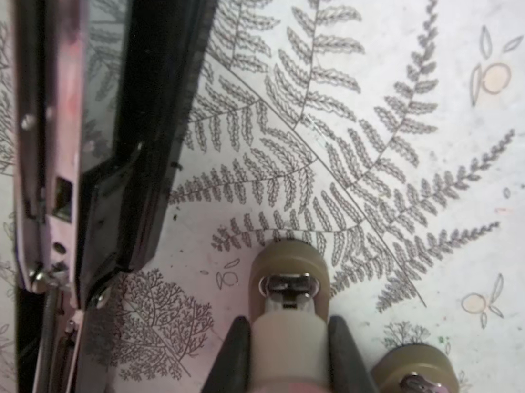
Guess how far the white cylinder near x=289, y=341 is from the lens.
3.1 inches
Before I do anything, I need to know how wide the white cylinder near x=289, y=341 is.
0.8 inches
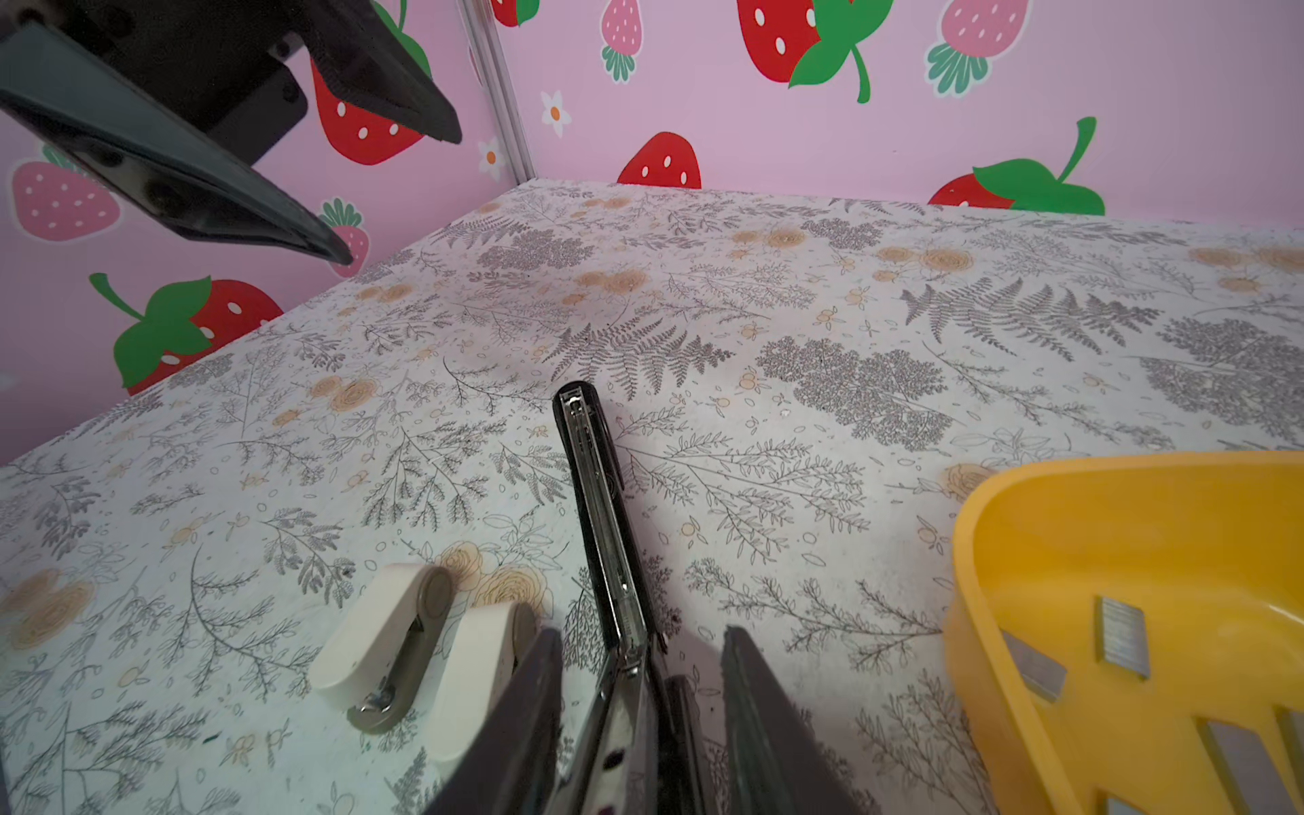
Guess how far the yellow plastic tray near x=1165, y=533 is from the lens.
6.9 inches
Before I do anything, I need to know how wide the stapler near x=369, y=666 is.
1.7 inches
